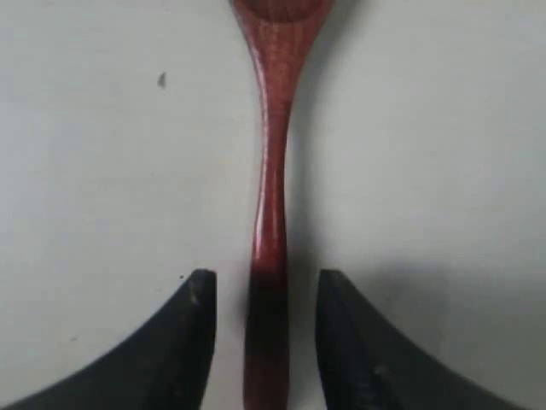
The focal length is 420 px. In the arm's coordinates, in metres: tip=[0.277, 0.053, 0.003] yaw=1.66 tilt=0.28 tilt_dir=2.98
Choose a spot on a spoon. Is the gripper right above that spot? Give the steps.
Spoon: at (281, 29)
Where the gripper would land: (267, 289)
Offset right in the image ≈ 0.003 m
Offset up in the image ≈ 0.078 m
Image right, in the arm's axes = (cos(yaw), sin(yaw)) = (cos(1.66), sin(1.66)) = (-0.089, 0.996)
Image up, in the arm's axes = (-sin(yaw), cos(yaw)) = (-0.996, -0.089)
Move = offset right · image right + offset up · image up = 0.003 · (-0.089, 0.996) + 0.078 · (-0.996, -0.089) = (-0.078, -0.004) m
Goal = tip + move = (0.277, 0.053) + (-0.078, -0.004) = (0.199, 0.049) m
Length of the move = √((-0.078)² + (-0.004)²) = 0.078 m
Lined up (within 0.02 m)? 0.078 ≥ 0.02, so no
